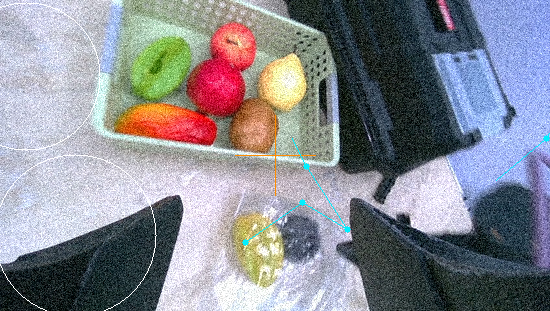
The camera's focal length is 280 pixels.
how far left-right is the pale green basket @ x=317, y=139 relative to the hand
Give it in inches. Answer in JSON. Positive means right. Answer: {"right_in": 3}
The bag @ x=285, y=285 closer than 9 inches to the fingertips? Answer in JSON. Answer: {"result": false}
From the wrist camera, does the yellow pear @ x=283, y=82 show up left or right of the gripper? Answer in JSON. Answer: {"result": "right"}
